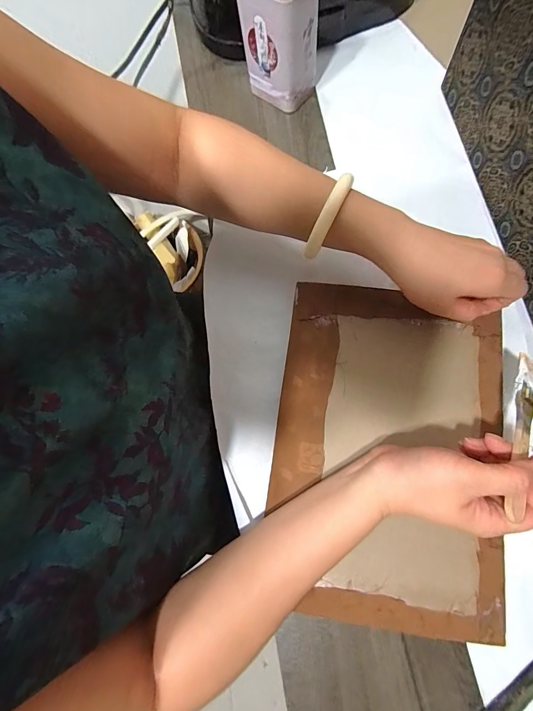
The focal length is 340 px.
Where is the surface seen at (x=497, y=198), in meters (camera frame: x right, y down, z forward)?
(0.260, -0.175, 0.363)

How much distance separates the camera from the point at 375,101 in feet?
1.449

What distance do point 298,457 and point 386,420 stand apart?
9.2cm

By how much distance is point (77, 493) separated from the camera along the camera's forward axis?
18.8cm

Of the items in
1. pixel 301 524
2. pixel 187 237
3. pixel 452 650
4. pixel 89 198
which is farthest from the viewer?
pixel 187 237

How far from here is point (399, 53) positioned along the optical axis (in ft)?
1.450

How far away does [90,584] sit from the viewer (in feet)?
0.608

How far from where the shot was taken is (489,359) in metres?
0.330

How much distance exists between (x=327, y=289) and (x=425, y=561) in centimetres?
27.3

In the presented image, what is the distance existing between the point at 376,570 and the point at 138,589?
0.632 ft

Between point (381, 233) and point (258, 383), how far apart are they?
0.616ft

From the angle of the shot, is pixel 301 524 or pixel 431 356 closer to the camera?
pixel 301 524

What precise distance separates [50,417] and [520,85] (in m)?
0.466

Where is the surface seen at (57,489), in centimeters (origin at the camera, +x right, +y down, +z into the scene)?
(-10.4, 6.8, 17.9)

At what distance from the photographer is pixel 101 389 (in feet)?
0.683

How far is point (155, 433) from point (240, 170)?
22.8cm

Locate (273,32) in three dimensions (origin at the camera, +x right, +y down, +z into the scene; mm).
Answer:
(11, -333, 358)

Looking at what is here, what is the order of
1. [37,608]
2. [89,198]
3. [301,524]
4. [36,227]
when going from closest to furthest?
1. [37,608]
2. [36,227]
3. [89,198]
4. [301,524]

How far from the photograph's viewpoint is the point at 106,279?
20.6cm

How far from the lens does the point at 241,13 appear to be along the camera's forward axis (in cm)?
36.7

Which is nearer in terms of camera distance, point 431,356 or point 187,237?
point 431,356

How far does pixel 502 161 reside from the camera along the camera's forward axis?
1.138ft

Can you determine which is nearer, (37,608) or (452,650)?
(37,608)
